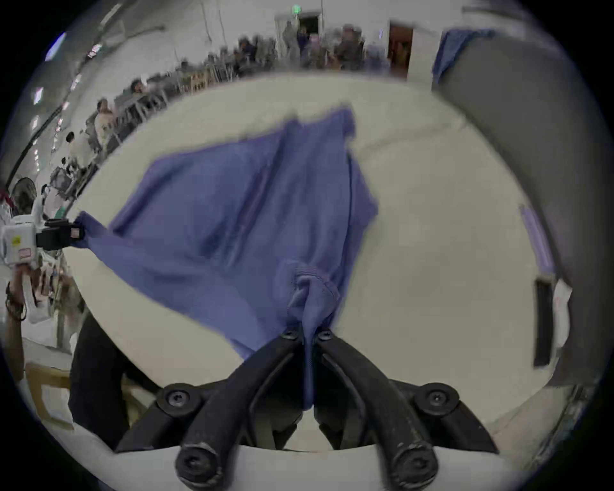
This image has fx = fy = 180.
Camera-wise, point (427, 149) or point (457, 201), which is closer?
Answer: point (457, 201)
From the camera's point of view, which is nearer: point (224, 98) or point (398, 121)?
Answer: point (398, 121)
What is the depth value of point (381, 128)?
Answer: 13.0 inches
